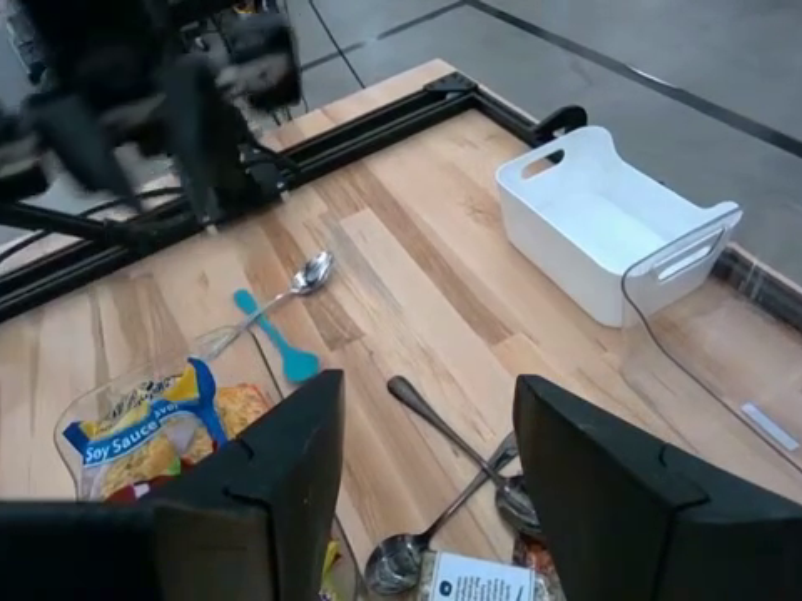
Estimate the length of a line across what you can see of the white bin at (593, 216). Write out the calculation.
True size: about 22.1 cm
Edge pixels: (499, 167), (701, 282)
Size in the image = sqrt((701 - 499)^2 + (282 - 167)^2) = 232 px
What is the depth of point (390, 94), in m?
0.85
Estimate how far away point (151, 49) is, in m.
0.28
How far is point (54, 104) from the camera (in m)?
0.26
